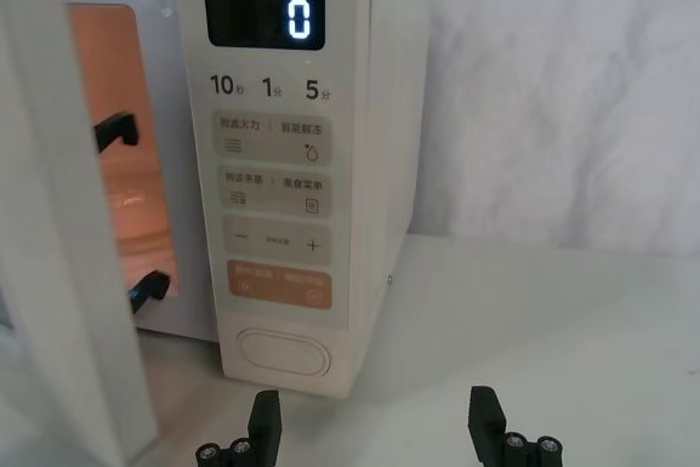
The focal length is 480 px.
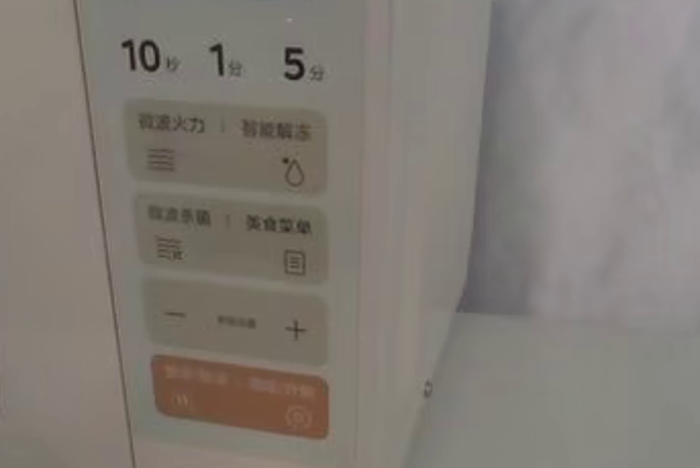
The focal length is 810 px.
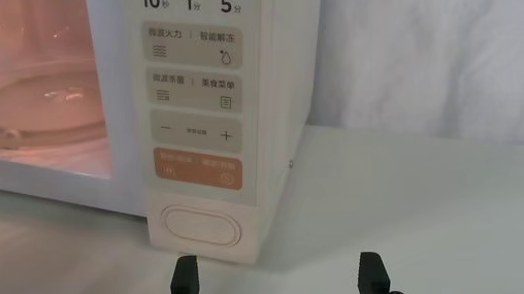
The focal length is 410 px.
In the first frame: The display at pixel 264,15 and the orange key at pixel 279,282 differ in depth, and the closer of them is the display.
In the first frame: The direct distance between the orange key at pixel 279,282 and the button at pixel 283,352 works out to 0.05 m.
